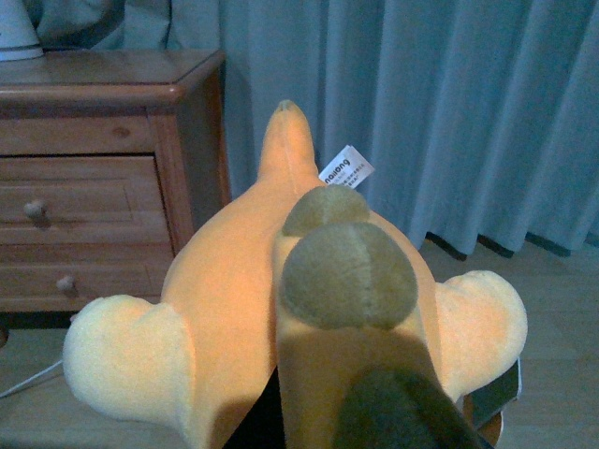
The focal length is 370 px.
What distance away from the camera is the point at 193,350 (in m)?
0.11

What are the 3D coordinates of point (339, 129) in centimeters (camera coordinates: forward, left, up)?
(81.1, -8.6, 21.5)

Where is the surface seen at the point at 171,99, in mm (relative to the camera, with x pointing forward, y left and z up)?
(463, 160, 161)

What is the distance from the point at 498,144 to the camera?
2.590 feet

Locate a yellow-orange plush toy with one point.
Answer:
(235, 282)

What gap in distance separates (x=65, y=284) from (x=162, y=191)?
0.26m

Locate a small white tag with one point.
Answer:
(345, 168)

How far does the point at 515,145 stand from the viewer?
2.751 feet

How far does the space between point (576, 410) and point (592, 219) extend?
0.46 meters

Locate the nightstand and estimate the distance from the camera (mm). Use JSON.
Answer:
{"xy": [94, 187], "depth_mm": 534}

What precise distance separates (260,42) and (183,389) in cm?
76.3

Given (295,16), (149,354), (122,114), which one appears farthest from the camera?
(295,16)

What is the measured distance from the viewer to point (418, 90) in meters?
0.76

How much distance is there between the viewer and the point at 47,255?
59.3cm

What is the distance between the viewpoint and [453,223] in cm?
91.9

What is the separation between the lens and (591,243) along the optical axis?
1.00 meters

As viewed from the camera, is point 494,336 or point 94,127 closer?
point 494,336

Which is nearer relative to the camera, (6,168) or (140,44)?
(6,168)

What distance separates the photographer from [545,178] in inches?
34.60

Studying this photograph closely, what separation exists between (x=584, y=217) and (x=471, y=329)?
0.94 meters
